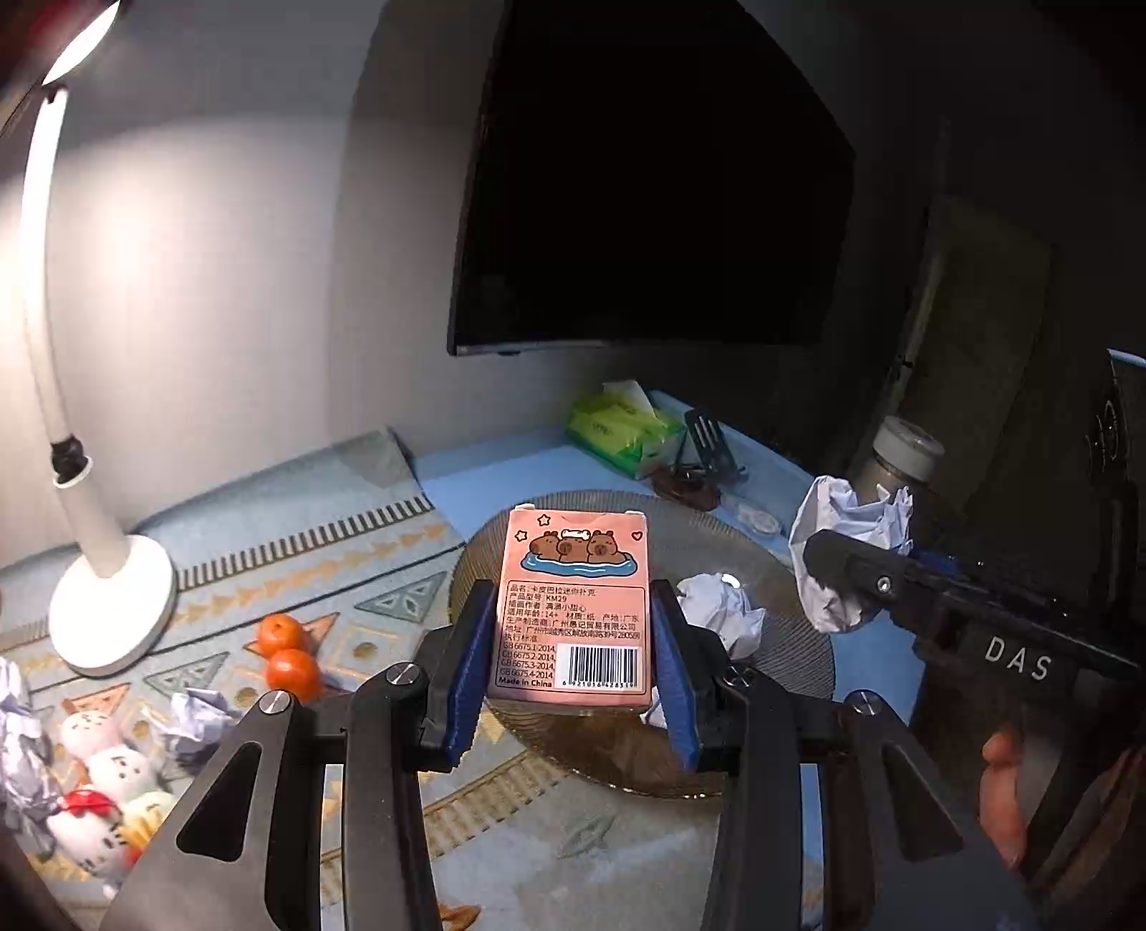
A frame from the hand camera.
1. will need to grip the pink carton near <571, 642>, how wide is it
approx. 3.9 cm
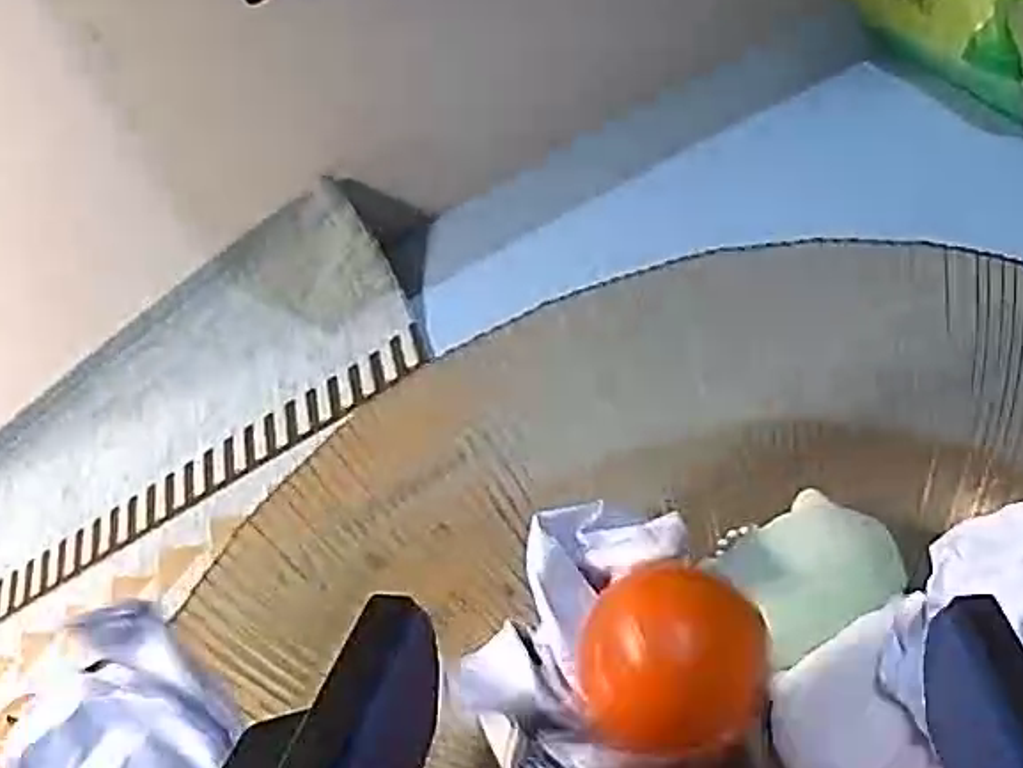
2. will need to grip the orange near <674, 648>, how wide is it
approx. 3.9 cm
